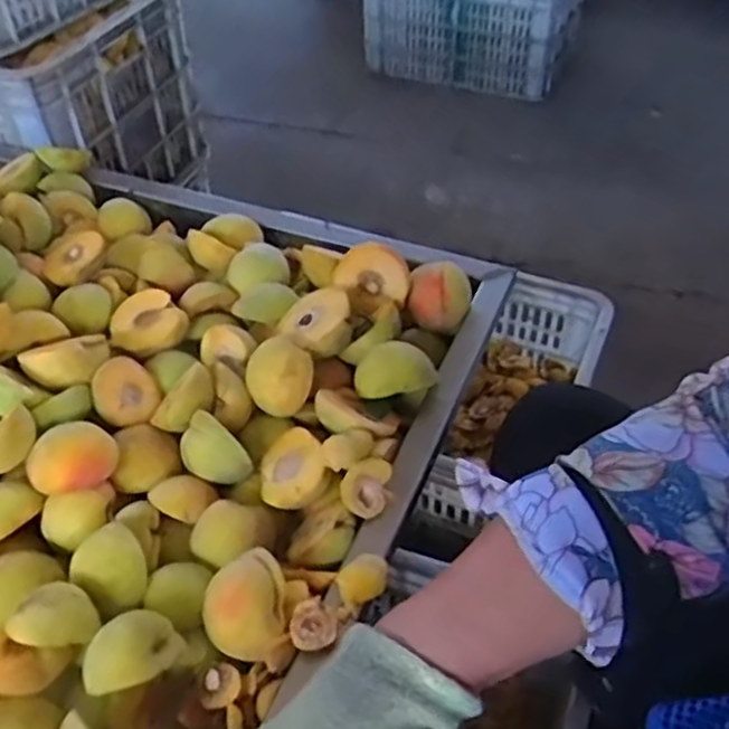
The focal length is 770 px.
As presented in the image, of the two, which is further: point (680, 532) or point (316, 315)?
point (316, 315)

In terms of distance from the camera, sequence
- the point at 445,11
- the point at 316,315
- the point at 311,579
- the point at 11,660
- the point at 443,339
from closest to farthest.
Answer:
the point at 11,660
the point at 311,579
the point at 316,315
the point at 443,339
the point at 445,11

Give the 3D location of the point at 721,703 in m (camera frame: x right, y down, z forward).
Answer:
(0.221, 0.210, 0.474)

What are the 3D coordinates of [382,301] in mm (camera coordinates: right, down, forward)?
(17, -57, 690)

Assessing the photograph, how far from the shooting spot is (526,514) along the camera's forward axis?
339mm

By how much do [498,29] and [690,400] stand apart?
5.922 feet

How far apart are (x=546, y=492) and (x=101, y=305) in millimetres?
505

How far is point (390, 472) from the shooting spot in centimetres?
56.5

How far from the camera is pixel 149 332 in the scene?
67.4 centimetres

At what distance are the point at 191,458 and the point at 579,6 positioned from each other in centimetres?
162.6

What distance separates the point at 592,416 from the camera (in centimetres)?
66.5

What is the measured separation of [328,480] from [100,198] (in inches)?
19.96

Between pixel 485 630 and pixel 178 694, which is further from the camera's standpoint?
pixel 178 694

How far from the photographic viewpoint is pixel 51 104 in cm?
93.9

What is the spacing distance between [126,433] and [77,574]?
4.88 inches

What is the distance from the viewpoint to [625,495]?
331 millimetres

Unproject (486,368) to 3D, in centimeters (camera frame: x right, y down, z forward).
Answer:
(17.3, 0.6, 108.2)

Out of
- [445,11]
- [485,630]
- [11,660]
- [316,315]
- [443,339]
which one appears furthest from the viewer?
[445,11]

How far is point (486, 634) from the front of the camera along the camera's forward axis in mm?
324

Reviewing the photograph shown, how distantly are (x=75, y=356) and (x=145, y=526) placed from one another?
157mm

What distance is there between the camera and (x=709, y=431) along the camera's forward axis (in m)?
0.33

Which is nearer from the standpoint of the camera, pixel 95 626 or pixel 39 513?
pixel 95 626

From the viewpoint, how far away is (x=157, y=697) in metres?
0.47
